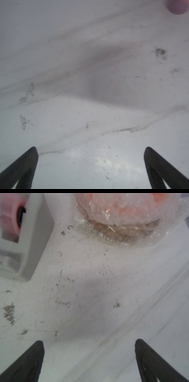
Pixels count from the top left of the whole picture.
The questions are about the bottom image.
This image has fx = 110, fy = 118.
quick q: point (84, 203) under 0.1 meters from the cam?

no

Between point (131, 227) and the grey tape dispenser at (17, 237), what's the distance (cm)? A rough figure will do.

about 16 centimeters

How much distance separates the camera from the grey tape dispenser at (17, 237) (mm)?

about 130 millimeters

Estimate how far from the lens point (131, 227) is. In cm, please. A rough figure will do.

about 17 centimeters

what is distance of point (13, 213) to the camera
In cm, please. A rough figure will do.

about 11 centimeters

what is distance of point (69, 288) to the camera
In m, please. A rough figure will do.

about 0.17 meters

